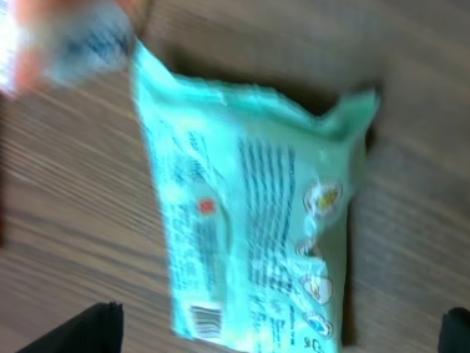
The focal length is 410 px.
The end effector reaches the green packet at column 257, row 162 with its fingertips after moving 0.3 inches to the left, 1.0 inches up and 1.4 inches forward.
